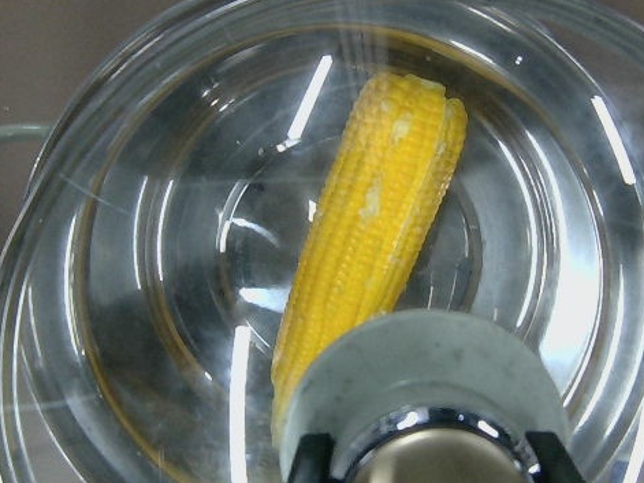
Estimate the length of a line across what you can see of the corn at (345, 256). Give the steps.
Real size ≈ 4.7 cm
Opposite edges: (306, 242), (406, 278)
Apparent size = √((406 - 306)² + (278 - 242)²) = 106 px
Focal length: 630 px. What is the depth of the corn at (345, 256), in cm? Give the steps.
Depth = focal length · real size / apparent size = 630 · 4.7 / 106 = 27.9 cm
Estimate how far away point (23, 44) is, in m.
0.338
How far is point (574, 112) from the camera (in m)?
0.221
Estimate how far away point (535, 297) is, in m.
0.293
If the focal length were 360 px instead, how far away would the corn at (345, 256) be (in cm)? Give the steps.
Depth = focal length · real size / apparent size = 360 · 4.7 / 106 = 16.0 cm
